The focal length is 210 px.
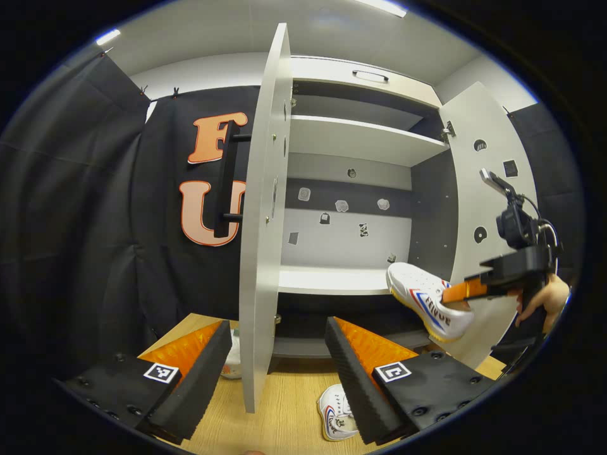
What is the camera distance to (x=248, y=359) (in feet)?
0.51

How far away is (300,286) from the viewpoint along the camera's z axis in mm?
405

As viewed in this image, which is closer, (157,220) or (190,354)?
(190,354)

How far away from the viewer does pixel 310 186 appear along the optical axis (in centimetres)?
66.0

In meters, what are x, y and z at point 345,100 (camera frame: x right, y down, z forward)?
(0.155, -0.473, 0.538)

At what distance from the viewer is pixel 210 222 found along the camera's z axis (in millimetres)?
760

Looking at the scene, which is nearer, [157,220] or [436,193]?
[436,193]

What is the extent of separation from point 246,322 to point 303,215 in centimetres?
52.9

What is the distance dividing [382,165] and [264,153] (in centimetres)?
65.0

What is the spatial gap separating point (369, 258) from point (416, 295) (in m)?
0.34

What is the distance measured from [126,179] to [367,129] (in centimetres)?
98.8

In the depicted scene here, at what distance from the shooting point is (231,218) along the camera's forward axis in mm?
189

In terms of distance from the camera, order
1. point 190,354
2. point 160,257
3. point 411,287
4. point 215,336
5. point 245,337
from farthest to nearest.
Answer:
point 160,257, point 411,287, point 245,337, point 215,336, point 190,354

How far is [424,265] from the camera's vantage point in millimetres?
577

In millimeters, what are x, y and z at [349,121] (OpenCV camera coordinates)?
(127, -309, 450)

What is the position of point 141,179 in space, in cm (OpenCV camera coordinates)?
(-75.0, -26.8, 69.9)

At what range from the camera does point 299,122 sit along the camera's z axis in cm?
45.4

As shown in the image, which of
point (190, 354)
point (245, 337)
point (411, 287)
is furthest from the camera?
point (411, 287)

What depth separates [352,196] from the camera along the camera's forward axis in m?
0.68

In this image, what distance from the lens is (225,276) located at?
2.551 feet

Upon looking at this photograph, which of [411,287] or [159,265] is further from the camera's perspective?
[159,265]

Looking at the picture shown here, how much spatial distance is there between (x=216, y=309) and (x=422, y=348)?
84.0 centimetres

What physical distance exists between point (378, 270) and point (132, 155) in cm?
121.9
